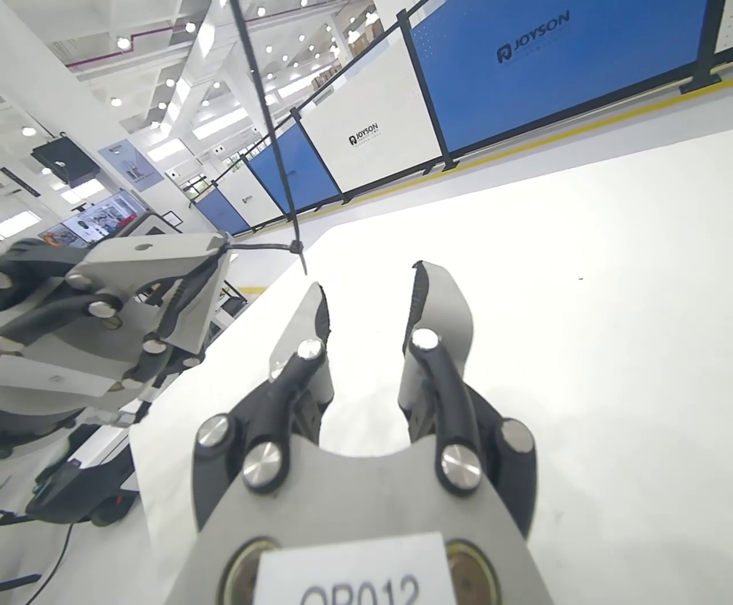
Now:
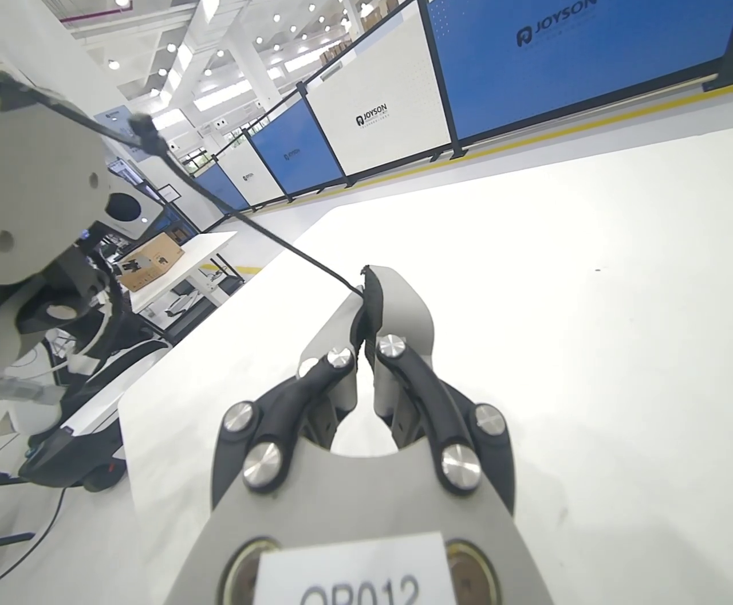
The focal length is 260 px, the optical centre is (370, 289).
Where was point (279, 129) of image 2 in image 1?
[275, 152]
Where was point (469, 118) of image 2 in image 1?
[458, 131]
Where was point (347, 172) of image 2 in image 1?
[343, 189]
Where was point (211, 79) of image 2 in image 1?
[209, 109]
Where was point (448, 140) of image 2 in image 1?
[439, 153]
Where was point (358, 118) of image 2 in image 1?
[351, 138]
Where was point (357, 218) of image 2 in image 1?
[354, 235]
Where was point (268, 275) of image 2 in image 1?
[273, 294]
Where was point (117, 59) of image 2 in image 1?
[119, 97]
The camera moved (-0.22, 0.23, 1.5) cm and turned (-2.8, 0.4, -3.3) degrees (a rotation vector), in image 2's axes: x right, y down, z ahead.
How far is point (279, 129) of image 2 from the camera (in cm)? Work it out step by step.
Same point in image 1: (275, 152)
Lens distortion: small
Without the rotation = (275, 152) rotated by (2.8, -0.4, 3.3) degrees = (279, 129)
Disparity in x = 279 − 279 = 0 px, too small to triangulate
Depth by eye ≈ 311.4 cm
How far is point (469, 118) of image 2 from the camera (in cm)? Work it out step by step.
Same point in image 1: (458, 131)
Lens distortion: small
Without the rotation = (458, 131) rotated by (2.8, -0.4, 3.3) degrees = (468, 119)
Disparity in x = 468 − 469 = -1 px, too small to triangulate
Depth by eye ≈ 205.0 cm
